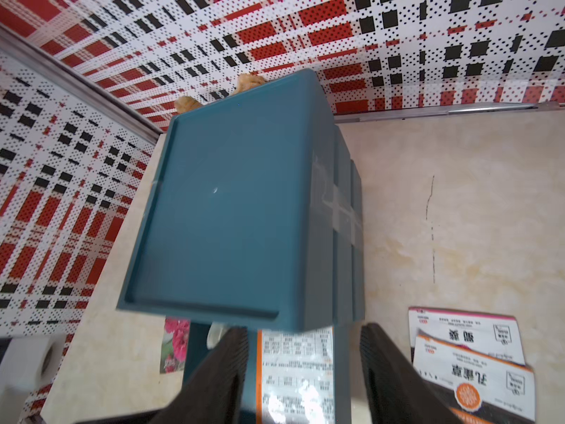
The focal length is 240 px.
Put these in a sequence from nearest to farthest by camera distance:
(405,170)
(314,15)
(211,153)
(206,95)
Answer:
(211,153) < (314,15) < (405,170) < (206,95)

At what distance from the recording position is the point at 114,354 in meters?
0.55

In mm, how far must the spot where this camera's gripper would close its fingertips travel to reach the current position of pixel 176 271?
161

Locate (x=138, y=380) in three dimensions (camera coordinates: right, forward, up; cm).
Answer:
(-28.0, 49.2, -30.7)

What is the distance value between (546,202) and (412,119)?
0.21 meters

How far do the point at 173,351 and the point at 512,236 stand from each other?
1.887 ft

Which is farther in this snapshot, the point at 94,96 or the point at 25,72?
the point at 94,96

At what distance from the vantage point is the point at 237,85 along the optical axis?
49.8 centimetres

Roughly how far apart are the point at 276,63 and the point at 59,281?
73.9 centimetres

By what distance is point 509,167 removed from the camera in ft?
1.00

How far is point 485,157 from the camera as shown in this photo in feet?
1.06

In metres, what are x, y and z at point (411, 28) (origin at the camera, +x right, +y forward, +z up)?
(0.172, 0.299, 0.227)

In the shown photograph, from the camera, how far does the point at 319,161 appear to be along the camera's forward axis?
0.20 m

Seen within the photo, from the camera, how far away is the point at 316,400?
262 mm

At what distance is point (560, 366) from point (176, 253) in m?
0.40

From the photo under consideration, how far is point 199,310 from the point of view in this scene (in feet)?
0.63

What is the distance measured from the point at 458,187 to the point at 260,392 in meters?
0.37

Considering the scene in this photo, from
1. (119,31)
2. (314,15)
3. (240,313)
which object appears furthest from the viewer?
(119,31)

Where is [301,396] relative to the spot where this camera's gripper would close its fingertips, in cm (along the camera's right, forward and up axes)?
(1.4, 17.4, -14.5)

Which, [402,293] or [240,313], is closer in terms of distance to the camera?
[240,313]

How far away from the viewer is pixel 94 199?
705mm

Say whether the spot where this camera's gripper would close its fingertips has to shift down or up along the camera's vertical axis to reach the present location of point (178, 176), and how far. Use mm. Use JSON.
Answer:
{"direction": "up", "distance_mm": 85}

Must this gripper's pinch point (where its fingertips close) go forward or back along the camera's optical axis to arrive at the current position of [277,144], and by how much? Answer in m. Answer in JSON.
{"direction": "forward", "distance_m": 0.110}

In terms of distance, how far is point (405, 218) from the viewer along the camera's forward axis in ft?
1.14

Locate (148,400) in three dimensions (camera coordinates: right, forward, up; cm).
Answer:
(-24.4, 46.3, -32.4)

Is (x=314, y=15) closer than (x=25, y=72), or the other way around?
(x=314, y=15)

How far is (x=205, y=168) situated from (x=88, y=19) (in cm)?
45.0
